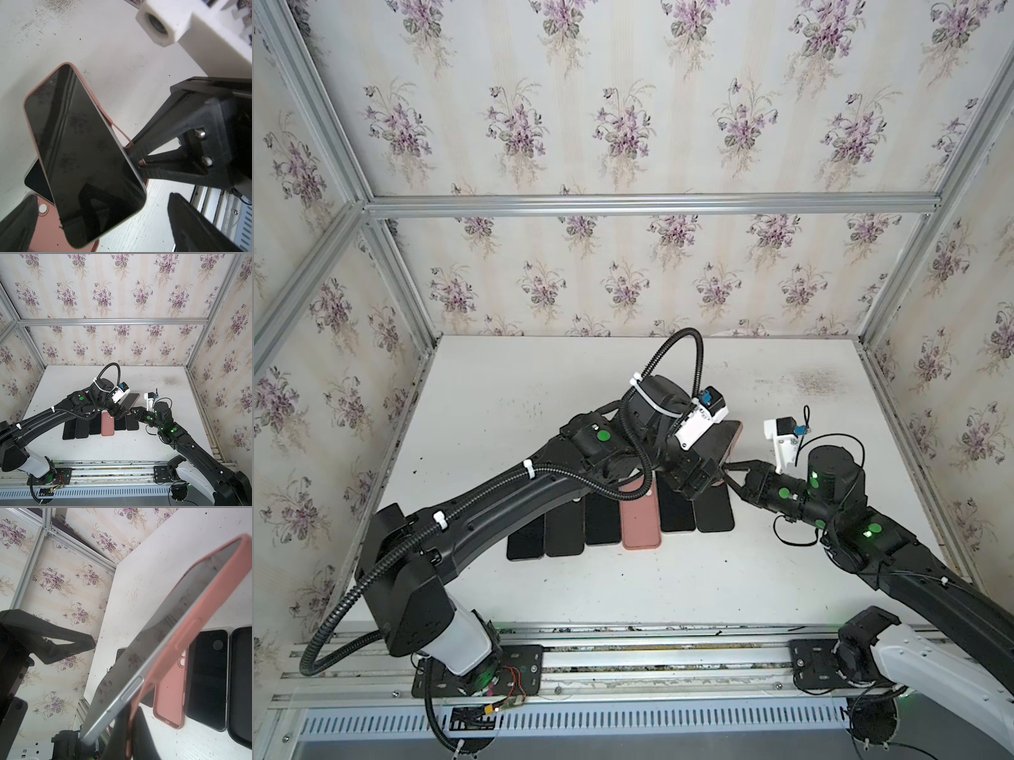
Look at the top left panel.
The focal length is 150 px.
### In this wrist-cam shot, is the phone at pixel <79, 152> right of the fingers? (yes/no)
No

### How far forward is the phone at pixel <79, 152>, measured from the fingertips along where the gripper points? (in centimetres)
Around 3.8 cm to go.

